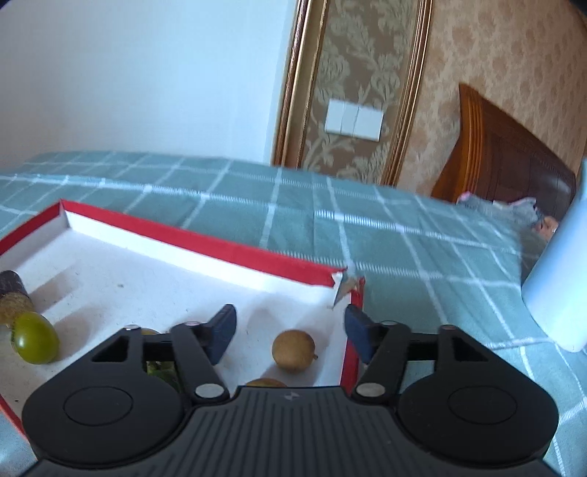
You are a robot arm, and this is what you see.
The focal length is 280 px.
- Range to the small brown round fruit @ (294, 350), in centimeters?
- 15.1 centimeters, roughly.
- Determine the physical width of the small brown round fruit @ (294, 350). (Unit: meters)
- Roughly 0.026 meters.
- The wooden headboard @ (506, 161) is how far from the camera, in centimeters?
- Close to 83.0 centimeters.
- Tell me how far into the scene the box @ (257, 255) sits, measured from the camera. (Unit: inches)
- Estimated at 8.0 inches.
